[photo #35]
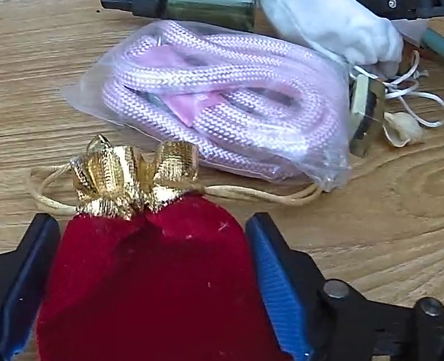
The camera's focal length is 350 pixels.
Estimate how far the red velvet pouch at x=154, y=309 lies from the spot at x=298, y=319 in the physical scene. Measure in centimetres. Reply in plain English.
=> Going straight from the spot at x=298, y=319 to the red velvet pouch at x=154, y=309 covers 4.4 cm.
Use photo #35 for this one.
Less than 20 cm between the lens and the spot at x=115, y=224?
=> Yes.
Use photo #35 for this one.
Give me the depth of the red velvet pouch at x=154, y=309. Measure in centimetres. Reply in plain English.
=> In camera coordinates, the red velvet pouch at x=154, y=309 has a depth of 9.9 cm.
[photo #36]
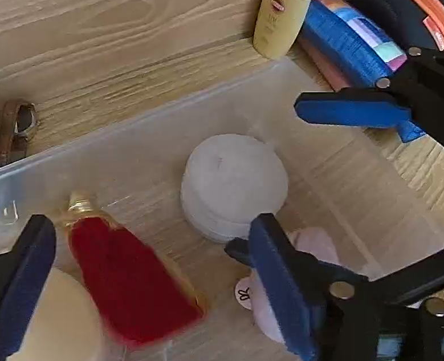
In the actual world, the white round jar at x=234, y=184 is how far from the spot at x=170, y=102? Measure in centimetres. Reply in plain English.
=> The white round jar at x=234, y=184 and the spot at x=170, y=102 sit about 10.8 cm from each other.
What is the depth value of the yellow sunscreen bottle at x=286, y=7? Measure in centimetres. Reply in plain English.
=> Seen from the camera, the yellow sunscreen bottle at x=286, y=7 lies at a depth of 28.2 cm.
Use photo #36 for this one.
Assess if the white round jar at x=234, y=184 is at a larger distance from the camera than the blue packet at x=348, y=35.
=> No.
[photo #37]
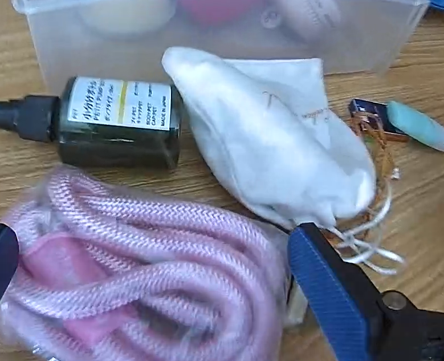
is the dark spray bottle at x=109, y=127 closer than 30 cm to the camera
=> Yes.
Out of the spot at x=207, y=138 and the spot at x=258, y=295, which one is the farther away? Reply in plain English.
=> For the spot at x=207, y=138 versus the spot at x=258, y=295, the deeper object is the spot at x=207, y=138.
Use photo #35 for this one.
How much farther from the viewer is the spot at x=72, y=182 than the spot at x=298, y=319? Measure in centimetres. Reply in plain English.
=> The depth of the spot at x=72, y=182 minus the depth of the spot at x=298, y=319 comes out to 5.7 cm.
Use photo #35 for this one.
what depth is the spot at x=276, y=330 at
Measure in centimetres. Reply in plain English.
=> From the lens, the spot at x=276, y=330 is about 8.9 cm away.
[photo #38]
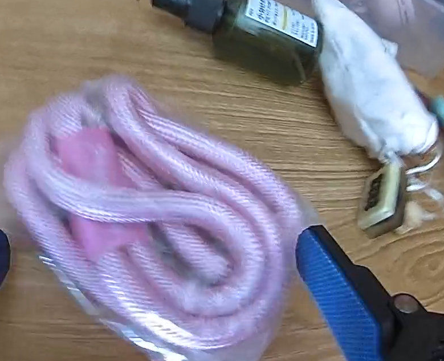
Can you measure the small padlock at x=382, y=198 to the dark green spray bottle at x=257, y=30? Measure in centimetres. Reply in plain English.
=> The small padlock at x=382, y=198 and the dark green spray bottle at x=257, y=30 are 10.6 cm apart.
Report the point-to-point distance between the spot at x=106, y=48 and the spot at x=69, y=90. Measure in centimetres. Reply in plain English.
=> The vector from the spot at x=106, y=48 to the spot at x=69, y=90 has a length of 3.4 cm.
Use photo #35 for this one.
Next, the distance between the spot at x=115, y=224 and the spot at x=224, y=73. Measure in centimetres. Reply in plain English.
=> In the real scene, the spot at x=115, y=224 and the spot at x=224, y=73 are separated by 8.0 cm, point to point.
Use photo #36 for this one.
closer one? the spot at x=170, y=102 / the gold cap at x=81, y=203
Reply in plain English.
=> When the spot at x=170, y=102 and the gold cap at x=81, y=203 are compared by distance to the camera, the closer is the gold cap at x=81, y=203.
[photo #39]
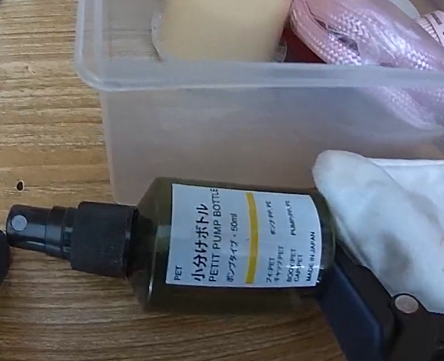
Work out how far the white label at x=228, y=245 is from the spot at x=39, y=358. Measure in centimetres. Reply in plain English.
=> The direct distance between the white label at x=228, y=245 and the spot at x=39, y=358 works out to 7.3 cm.
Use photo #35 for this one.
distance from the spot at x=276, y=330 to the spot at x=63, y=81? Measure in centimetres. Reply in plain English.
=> The 3D distance between the spot at x=276, y=330 and the spot at x=63, y=81 comes to 15.7 cm.
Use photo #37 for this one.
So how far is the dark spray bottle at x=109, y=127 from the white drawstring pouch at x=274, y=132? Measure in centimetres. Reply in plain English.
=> The Euclidean distance from the dark spray bottle at x=109, y=127 to the white drawstring pouch at x=274, y=132 measures 6.5 cm.
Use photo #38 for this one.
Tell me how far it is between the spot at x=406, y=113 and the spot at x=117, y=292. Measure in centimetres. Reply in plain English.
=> The spot at x=406, y=113 and the spot at x=117, y=292 are 16.0 cm apart.
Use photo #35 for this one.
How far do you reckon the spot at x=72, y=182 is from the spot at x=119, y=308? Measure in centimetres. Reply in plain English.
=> A straight line from the spot at x=72, y=182 to the spot at x=119, y=308 would be 6.2 cm long.
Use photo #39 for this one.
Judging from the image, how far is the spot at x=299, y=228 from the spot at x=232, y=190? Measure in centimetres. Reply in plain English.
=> The 3D distance between the spot at x=299, y=228 and the spot at x=232, y=190 comes to 2.1 cm.
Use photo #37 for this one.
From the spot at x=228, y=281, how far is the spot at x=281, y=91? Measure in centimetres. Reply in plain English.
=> The direct distance between the spot at x=228, y=281 and the spot at x=281, y=91 works out to 10.5 cm.
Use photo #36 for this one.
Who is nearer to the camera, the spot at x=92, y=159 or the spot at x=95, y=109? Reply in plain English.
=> Of the spot at x=92, y=159 and the spot at x=95, y=109, the camera is closer to the spot at x=92, y=159.
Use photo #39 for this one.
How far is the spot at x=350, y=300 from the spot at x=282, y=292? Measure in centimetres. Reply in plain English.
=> Measured point to point, the spot at x=350, y=300 and the spot at x=282, y=292 are 1.9 cm apart.
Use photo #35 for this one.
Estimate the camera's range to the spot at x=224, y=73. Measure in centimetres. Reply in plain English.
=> The spot at x=224, y=73 lies at roughly 14.6 cm from the camera.
